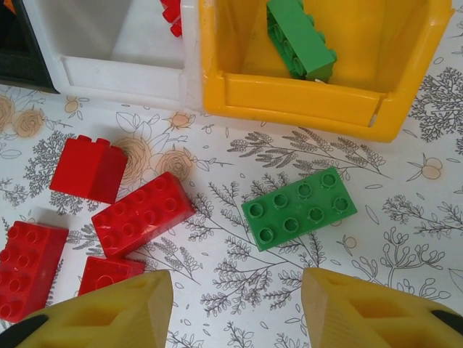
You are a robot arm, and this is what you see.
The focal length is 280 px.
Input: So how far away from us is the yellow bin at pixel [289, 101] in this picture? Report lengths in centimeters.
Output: 17.0 centimeters
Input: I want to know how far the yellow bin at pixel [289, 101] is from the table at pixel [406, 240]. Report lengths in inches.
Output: 4.4 inches
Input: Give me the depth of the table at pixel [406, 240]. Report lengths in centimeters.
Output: 17.5 centimeters
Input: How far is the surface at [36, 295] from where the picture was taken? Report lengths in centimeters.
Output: 19.7 centimeters
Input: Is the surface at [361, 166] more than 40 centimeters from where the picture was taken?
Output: no
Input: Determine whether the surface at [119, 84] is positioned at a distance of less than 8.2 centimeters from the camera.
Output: no
